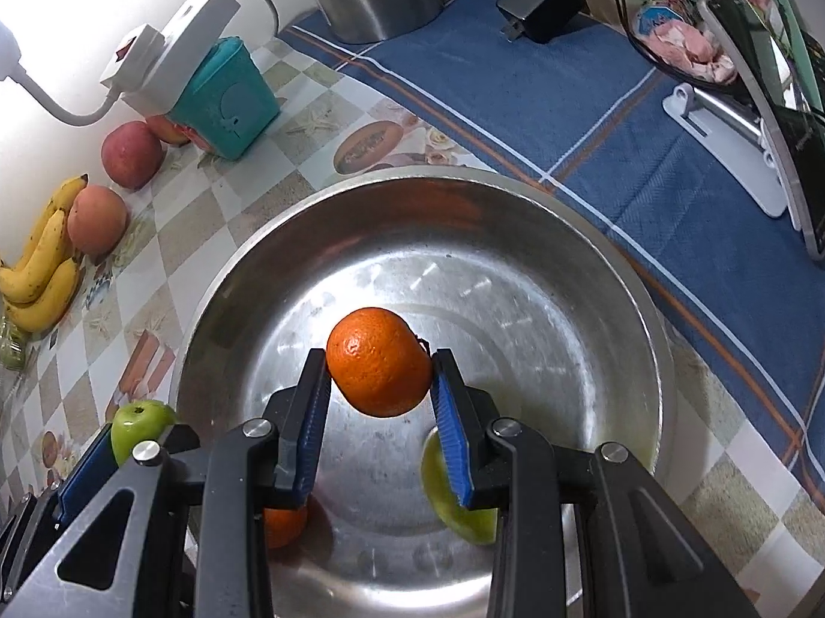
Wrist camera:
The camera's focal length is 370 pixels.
Taking depth into account, what's the distance between the green fruit @ (143, 419) and the teal box @ (226, 103) (meters)?
Answer:
The green fruit @ (143, 419) and the teal box @ (226, 103) sit about 0.235 m from each other.
Taking depth into account, what's the distance between the orange @ (379, 365) and the steel bowl @ (492, 271) (meters)?
Answer:
The orange @ (379, 365) and the steel bowl @ (492, 271) sit about 0.095 m from each other.
depth check: the teal box @ (226, 103) vs the green fruit @ (143, 419), which is farther
Answer:
Comparing how far the teal box @ (226, 103) and the green fruit @ (143, 419) are from the camera, the farther is the teal box.
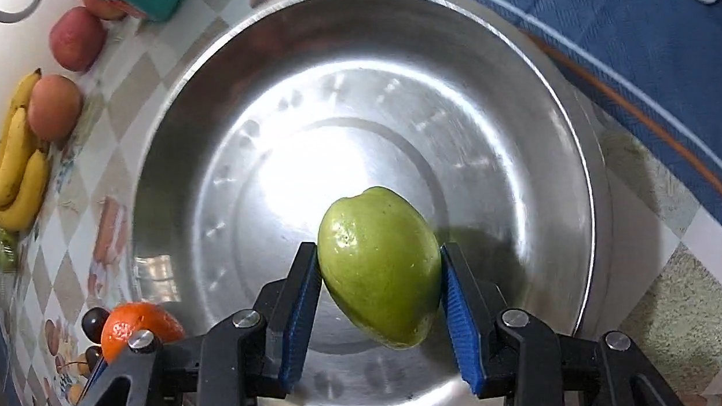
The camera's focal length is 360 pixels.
Taking depth into account, what's the distance between the wide steel bowl @ (343, 88) and the pale green fruit @ (376, 245) (meters)?
Answer:
The wide steel bowl @ (343, 88) and the pale green fruit @ (376, 245) sit about 0.100 m from each other.
depth check: the pale green fruit @ (376, 245) vs the wide steel bowl @ (343, 88), which is farther
Answer:
Comparing how far the pale green fruit @ (376, 245) and the wide steel bowl @ (343, 88) are from the camera, the farther is the wide steel bowl.
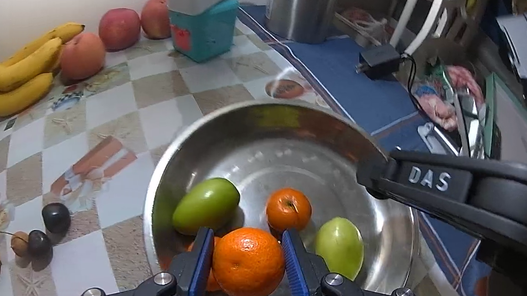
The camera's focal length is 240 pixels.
Taking depth into account, what's the distance between the steel bowl @ (266, 146) and the orange @ (248, 259) (meters)?
Answer:
The steel bowl @ (266, 146) and the orange @ (248, 259) sit about 0.150 m from each other.
depth check: the green fruit @ (209, 204) vs the teal box @ (203, 36), which is farther
Answer:
Comparing how far the green fruit @ (209, 204) and the teal box @ (203, 36) are from the camera, the farther is the teal box.
